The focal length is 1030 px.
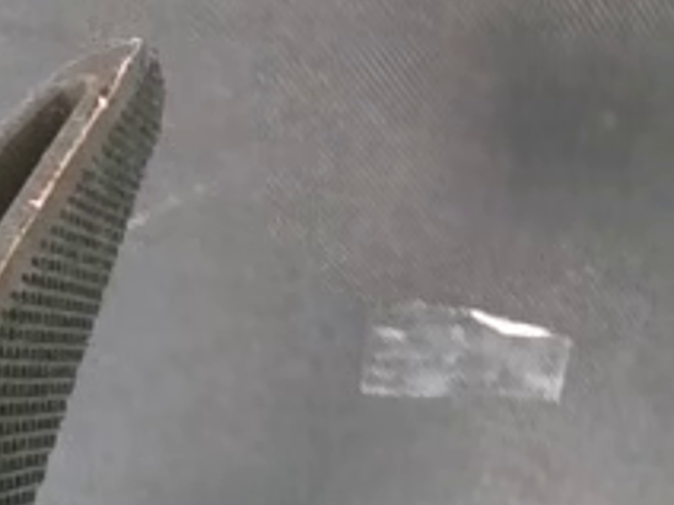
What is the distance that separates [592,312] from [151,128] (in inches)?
7.40

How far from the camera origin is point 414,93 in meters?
0.257

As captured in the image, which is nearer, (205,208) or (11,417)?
(11,417)

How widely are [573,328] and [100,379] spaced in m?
0.140

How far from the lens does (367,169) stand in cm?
26.9

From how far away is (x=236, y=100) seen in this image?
262mm

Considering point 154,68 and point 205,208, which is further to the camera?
point 205,208

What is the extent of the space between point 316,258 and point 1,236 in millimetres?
188

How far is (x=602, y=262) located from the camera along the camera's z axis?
10.98 inches

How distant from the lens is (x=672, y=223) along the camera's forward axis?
27.1 cm

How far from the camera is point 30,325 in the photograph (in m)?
0.099

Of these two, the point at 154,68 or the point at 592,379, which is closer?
the point at 154,68

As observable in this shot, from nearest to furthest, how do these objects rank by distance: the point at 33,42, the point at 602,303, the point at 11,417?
the point at 11,417
the point at 33,42
the point at 602,303

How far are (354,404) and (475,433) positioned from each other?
3.8cm

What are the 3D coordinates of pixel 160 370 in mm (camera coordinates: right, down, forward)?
(-51, 34, 310)

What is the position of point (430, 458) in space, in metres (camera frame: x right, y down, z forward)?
(0.030, 0.064, 0.322)

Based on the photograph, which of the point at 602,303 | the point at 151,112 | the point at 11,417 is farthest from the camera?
the point at 602,303

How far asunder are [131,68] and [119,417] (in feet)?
0.702

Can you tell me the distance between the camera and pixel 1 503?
0.096 meters

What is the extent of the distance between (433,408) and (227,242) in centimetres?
8.1

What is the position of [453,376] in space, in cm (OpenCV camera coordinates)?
(3.5, 3.6, 30.3)

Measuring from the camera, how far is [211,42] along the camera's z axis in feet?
0.834

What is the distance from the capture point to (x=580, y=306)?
0.943ft
